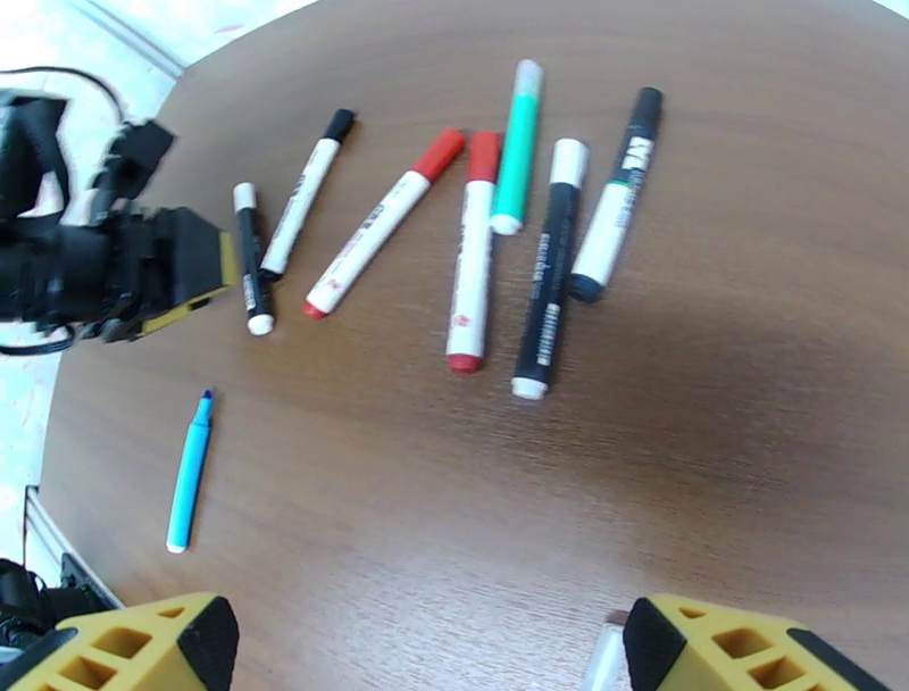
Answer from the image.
- After spinning the image half a turn, is the blue pen at (200, 427) on the left-hand side?
- No
- If this photo were rotated 90 degrees counterclockwise, would the white cap at (569, 157) be below or above the blue pen at (200, 427)?
- Above
